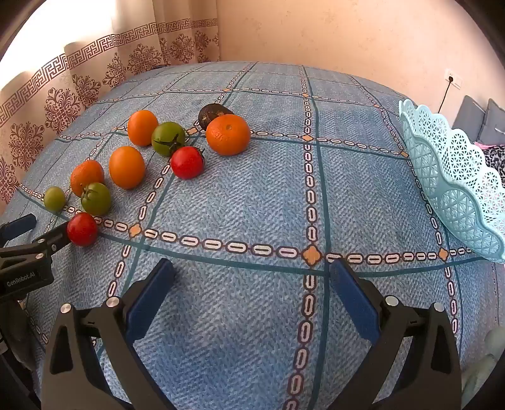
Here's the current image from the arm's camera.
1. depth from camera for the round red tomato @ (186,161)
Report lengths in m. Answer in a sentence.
The camera is separated from the round red tomato @ (186,161) by 0.144m.
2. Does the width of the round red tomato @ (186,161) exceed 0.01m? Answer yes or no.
yes
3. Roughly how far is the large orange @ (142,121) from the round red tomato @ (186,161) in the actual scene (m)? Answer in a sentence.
The round red tomato @ (186,161) lies at a distance from the large orange @ (142,121) of about 0.088m.
